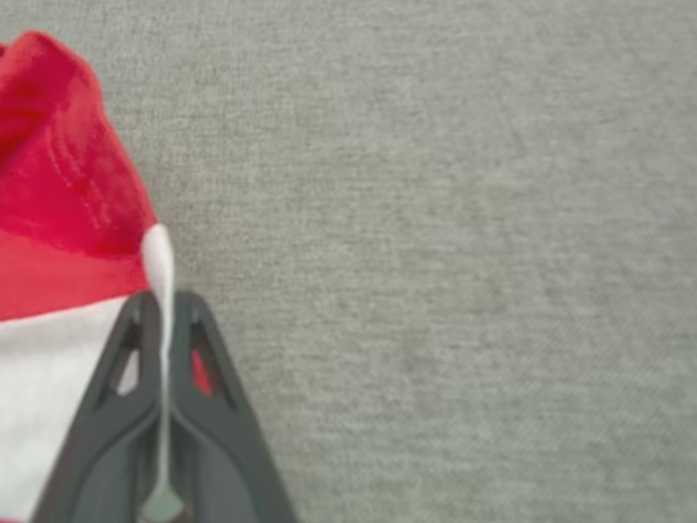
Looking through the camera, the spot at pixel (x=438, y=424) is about 11.1 centimetres away.
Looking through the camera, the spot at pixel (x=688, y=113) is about 16.7 centimetres away.
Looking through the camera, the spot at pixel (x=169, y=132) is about 15.4 centimetres away.
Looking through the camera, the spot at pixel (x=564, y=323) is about 12.6 centimetres away.
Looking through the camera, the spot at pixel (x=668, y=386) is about 12.0 centimetres away.
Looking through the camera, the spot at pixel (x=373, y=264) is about 13.1 centimetres away.
